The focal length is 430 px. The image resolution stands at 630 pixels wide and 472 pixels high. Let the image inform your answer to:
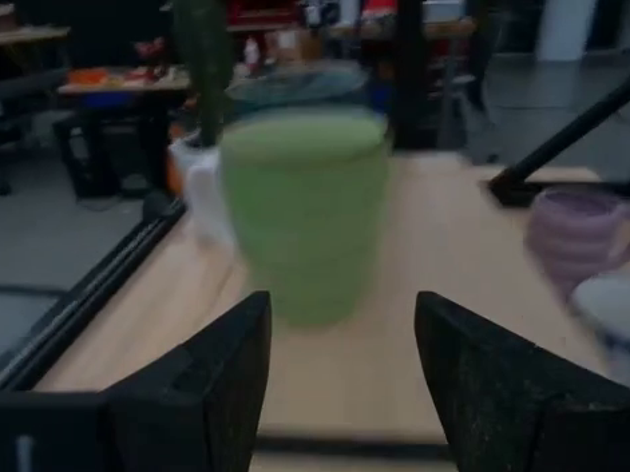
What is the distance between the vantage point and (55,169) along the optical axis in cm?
348.8

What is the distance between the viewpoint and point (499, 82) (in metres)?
4.60

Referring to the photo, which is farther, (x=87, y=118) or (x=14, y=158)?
(x=14, y=158)

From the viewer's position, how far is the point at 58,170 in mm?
3459

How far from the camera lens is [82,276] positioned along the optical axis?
212.1 centimetres

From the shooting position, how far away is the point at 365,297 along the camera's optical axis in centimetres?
27.1

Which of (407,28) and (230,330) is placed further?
(407,28)

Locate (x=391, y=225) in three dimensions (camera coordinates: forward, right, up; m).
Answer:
(0.357, 0.062, 0.009)

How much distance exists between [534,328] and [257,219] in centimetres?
16.3

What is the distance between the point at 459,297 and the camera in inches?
10.53

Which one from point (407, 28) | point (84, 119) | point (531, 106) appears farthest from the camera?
point (531, 106)

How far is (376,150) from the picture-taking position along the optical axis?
0.21 m

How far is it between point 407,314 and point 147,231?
49.7 cm

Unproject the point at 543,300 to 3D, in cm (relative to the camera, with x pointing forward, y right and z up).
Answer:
(26.1, 13.8, -3.9)

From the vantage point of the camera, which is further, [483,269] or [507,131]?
[507,131]

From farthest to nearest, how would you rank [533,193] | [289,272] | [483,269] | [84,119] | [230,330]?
[84,119] → [533,193] → [483,269] → [289,272] → [230,330]

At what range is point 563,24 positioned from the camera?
4880 mm

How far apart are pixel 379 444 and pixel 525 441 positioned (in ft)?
0.31

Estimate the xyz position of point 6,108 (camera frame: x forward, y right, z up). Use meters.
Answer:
(3.379, -2.444, 1.005)

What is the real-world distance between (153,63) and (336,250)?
330.3cm

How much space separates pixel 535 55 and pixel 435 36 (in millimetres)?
3716

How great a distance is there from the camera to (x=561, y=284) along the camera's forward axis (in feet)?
1.53

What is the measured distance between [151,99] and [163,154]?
0.37 m
